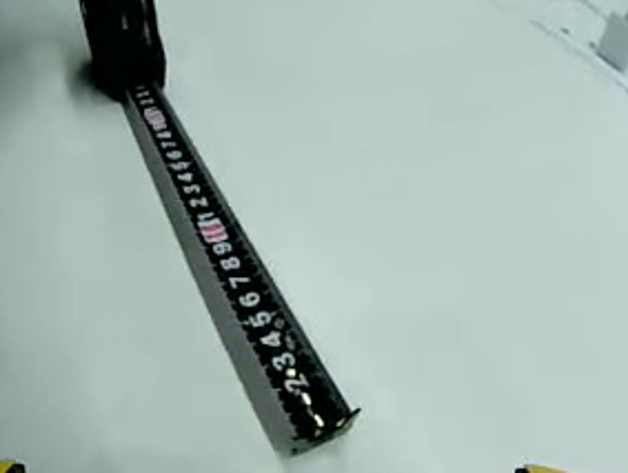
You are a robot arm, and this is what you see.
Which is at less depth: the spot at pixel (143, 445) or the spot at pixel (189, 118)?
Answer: the spot at pixel (143, 445)
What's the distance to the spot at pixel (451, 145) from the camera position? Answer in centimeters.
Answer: 26.0 cm
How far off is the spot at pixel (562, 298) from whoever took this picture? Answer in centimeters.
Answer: 20.1 cm
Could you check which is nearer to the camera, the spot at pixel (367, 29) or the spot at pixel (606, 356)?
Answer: the spot at pixel (606, 356)
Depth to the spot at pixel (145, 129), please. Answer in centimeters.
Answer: 25.1 cm
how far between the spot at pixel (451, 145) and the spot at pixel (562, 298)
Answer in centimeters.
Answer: 10.8 cm
